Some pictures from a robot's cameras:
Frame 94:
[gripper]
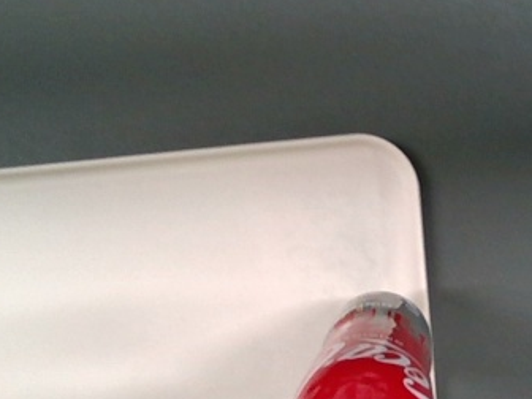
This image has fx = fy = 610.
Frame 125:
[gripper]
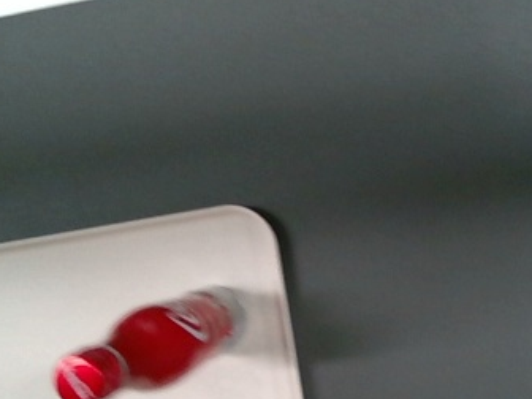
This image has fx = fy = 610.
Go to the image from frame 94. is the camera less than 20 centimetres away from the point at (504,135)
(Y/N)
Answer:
N
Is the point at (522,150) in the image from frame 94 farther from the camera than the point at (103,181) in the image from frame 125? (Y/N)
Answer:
N
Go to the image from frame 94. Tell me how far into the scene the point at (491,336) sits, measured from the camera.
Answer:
approx. 35 centimetres
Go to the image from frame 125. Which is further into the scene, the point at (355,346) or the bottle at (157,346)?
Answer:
the point at (355,346)
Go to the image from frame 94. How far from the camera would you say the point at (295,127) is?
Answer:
approx. 38 centimetres
